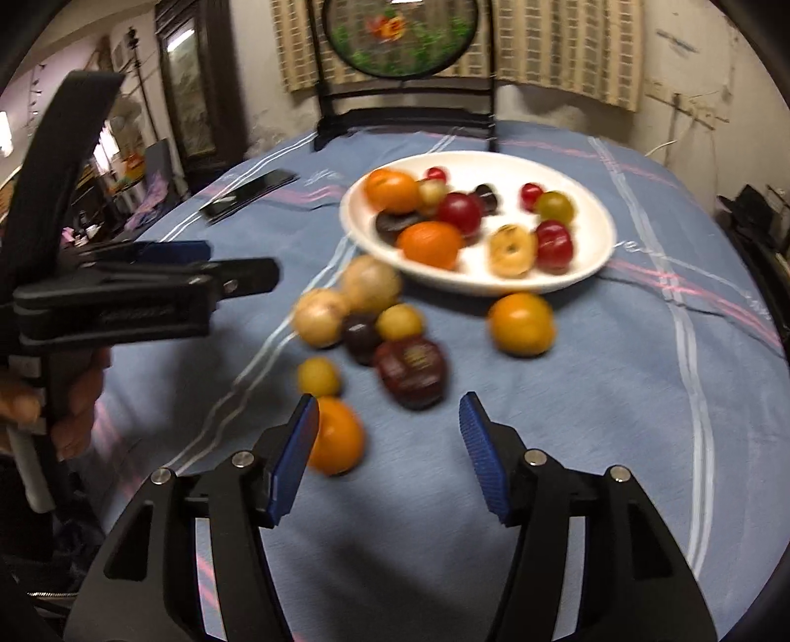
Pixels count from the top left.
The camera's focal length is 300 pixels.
Is the dark purple fruit at (360, 335) narrow enough for a 5.4 cm grip? Write 1 for yes and 0 for no.
1
Does the plate at (593, 232) have to shift right or left so it's in the horizontal middle of the photo?
Left.
Direction in the image for moving the plate at (593, 232) to the dark purple fruit at (360, 335)? Answer up or down.
Down.
which way does the dark purple fruit at (360, 335) need to move to get to the red tomato at (555, 244)? left or right?
Right.
